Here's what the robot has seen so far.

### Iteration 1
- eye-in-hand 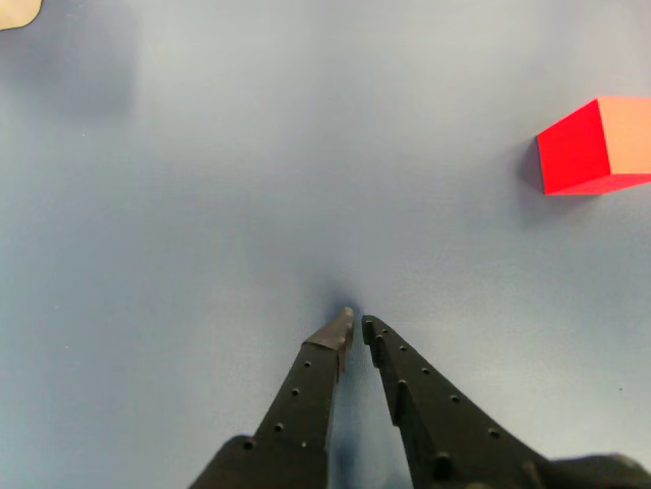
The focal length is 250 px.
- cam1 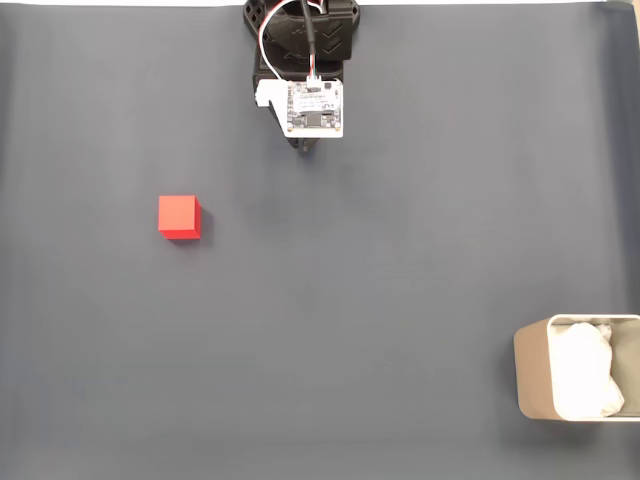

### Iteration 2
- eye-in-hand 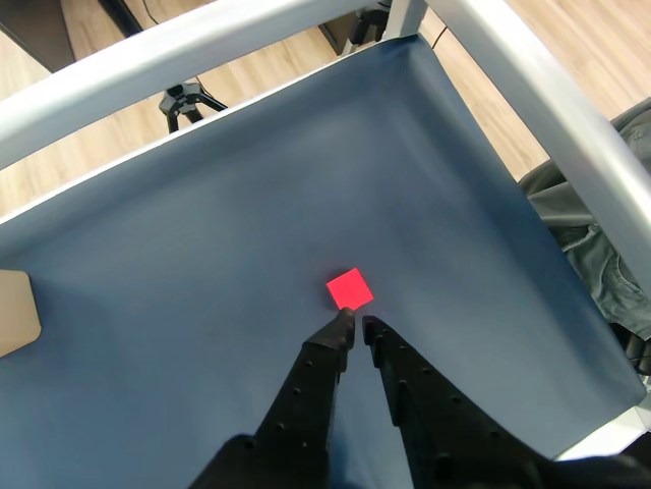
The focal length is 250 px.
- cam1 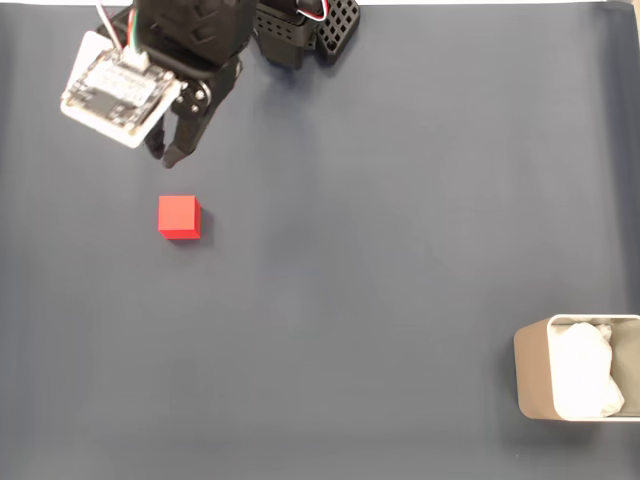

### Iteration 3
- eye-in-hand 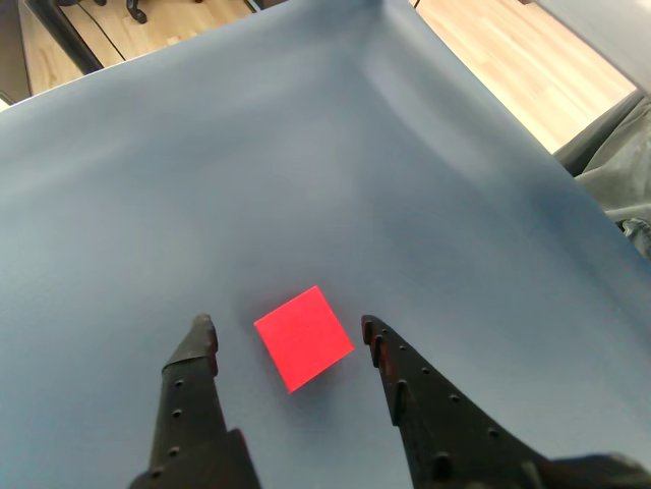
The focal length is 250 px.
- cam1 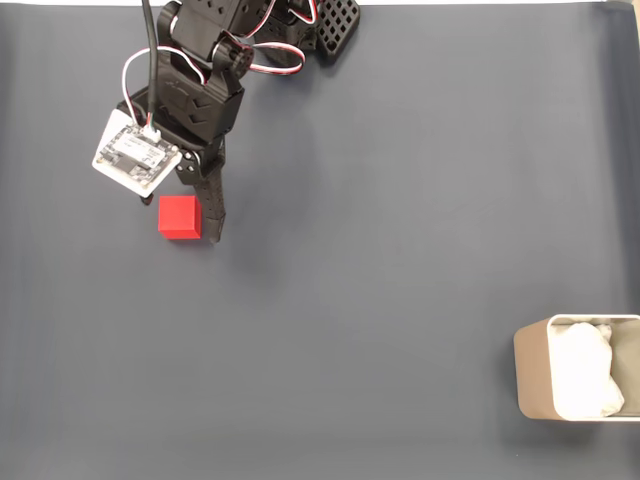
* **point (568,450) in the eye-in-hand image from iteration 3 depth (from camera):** 13.4 cm
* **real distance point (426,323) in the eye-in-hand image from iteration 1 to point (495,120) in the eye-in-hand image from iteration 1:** 12.7 cm
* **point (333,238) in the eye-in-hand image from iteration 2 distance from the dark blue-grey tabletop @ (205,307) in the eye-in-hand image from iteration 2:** 11.4 cm
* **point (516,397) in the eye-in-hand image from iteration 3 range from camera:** 14.2 cm
